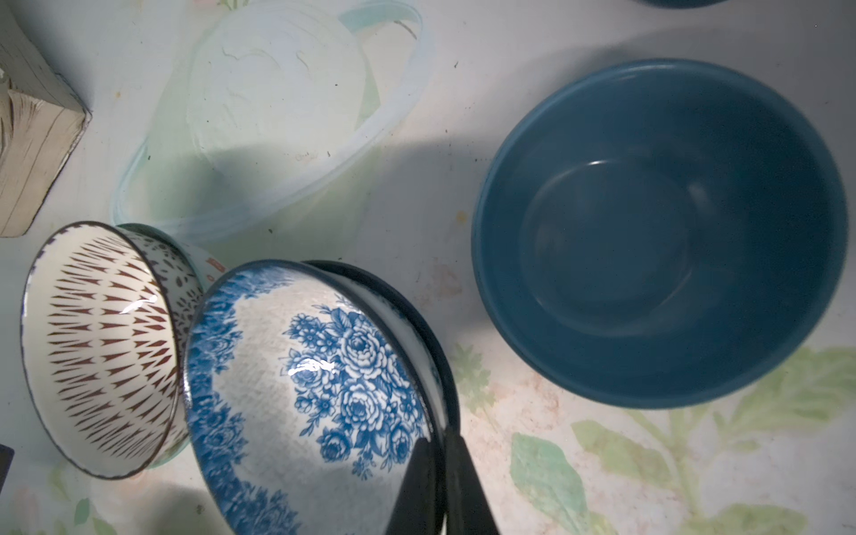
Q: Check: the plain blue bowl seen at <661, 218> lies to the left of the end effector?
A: No.
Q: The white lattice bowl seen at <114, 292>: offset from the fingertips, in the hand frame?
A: 18.3 cm to the left, 0.2 cm up and 8.6 cm forward.
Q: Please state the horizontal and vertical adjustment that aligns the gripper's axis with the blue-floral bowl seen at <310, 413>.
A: The in-plane displacement from the gripper axis to the blue-floral bowl seen at <310, 413> amounts to 5.6 cm to the left and 2.8 cm down.
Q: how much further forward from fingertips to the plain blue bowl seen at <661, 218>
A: That'd be 7.5 cm.
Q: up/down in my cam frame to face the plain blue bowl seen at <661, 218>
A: Shift up.
